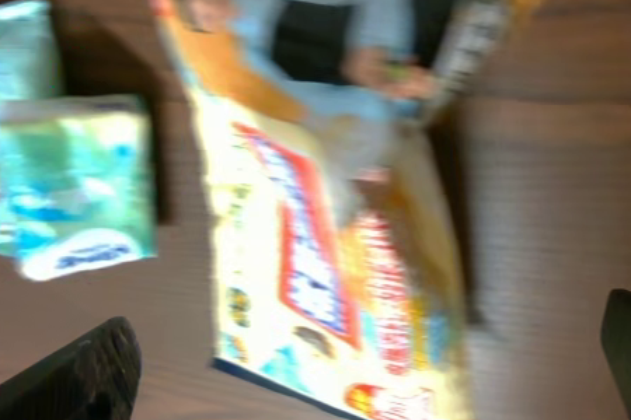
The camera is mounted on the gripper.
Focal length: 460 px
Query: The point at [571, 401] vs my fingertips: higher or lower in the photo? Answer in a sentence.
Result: The point at [571, 401] is lower in the photo.
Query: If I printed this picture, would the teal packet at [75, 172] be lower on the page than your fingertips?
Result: No.
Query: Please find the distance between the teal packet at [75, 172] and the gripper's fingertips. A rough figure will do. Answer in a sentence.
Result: Distance is 145 mm.
